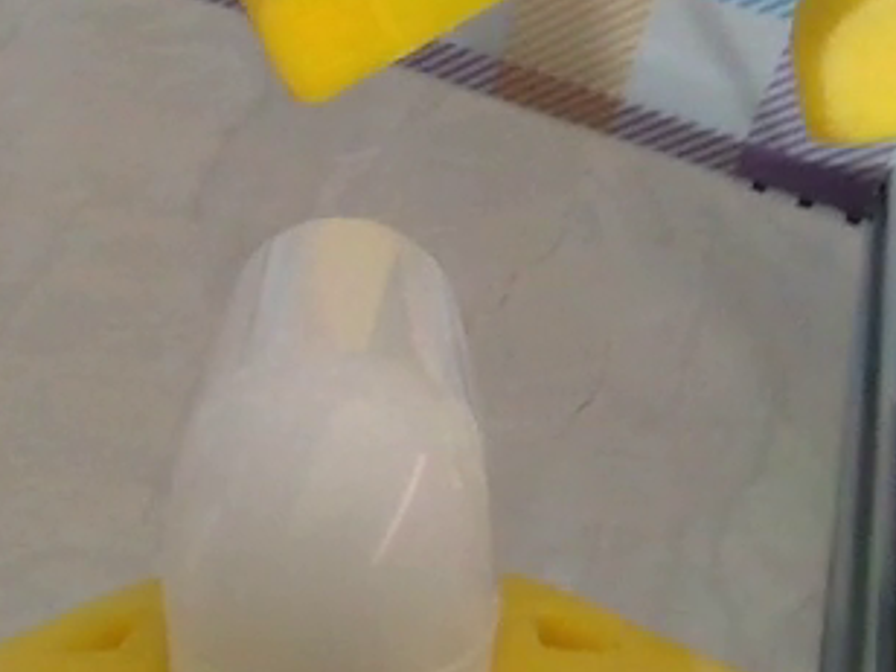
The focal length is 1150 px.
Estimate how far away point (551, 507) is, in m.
0.481
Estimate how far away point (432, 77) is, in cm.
75.3
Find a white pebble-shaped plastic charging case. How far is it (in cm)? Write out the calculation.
Location: (324, 513)
Opposite edges: (161, 567), (496, 567)
Span in the image = 496 - 161 = 335 px
Real span: about 2.0 cm
Depth = focal length * real span / span in the image = 1150 * 2.0 / 335 = 6.9 cm
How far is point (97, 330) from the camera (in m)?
0.528
